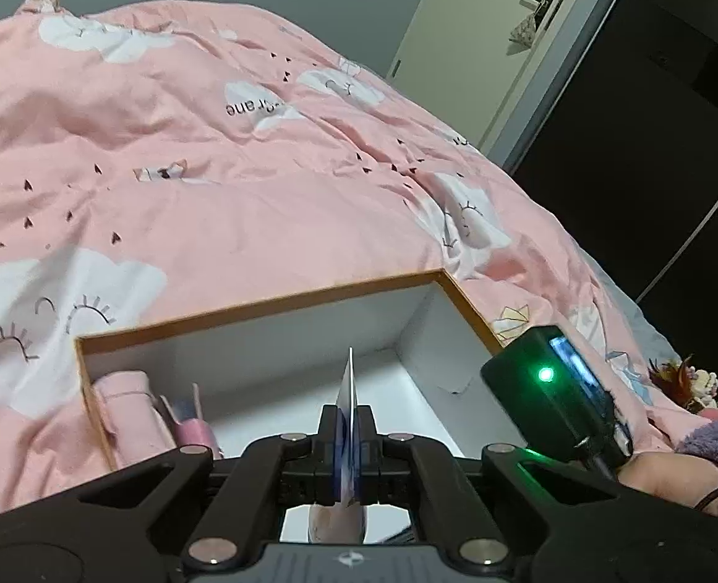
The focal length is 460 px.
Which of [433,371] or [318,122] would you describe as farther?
[318,122]

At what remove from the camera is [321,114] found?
79.2cm

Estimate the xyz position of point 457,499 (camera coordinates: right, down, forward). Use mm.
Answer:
(18, 37, 74)

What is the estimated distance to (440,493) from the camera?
0.08 meters

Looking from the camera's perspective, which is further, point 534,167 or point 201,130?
point 534,167

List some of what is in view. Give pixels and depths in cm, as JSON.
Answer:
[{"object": "bed", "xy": [162, 141], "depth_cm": 57.6}, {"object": "box", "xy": [249, 308], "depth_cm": 29.1}]

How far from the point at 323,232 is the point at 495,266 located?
0.23 m

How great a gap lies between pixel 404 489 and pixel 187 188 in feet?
1.50

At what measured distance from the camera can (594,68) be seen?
169.9 cm

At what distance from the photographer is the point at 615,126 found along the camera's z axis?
1.70m

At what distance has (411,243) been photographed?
52.2 centimetres

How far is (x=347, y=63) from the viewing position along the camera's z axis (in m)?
1.07

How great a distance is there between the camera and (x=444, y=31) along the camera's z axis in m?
2.21

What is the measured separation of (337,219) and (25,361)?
35.5cm

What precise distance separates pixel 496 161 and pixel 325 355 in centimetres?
205.1

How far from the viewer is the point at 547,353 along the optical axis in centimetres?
18.4

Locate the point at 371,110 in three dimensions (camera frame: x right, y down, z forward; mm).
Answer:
(28, -374, 903)
